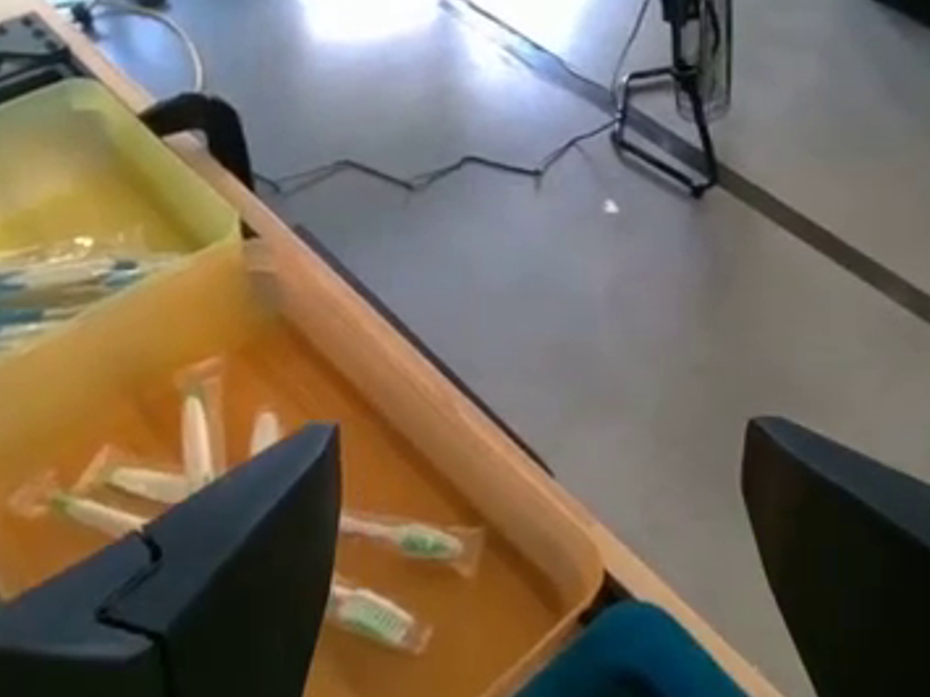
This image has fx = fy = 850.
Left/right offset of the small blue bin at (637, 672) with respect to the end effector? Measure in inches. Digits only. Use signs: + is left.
-2.1
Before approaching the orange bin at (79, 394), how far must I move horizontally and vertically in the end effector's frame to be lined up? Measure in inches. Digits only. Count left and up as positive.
[8.2, -5.3]
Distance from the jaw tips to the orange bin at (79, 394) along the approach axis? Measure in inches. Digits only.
11.0
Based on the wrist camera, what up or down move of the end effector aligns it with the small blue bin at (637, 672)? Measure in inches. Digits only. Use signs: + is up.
-7.9
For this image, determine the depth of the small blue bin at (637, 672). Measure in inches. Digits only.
13.3
